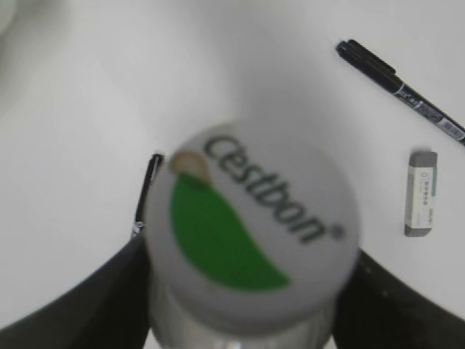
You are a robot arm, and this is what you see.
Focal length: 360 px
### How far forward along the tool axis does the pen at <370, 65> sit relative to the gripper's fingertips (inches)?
5.7 in.

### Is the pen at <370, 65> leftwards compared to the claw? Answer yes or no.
No.

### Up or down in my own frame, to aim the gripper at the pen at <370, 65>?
Up.

